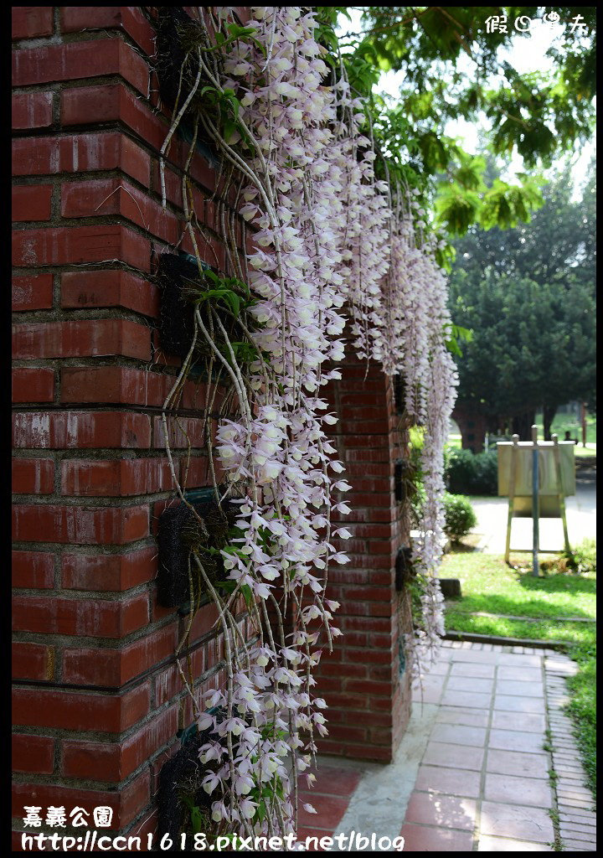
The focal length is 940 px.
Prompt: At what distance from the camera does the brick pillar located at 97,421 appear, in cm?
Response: Estimated at 130 cm.

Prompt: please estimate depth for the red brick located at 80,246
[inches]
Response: That's 51 in.

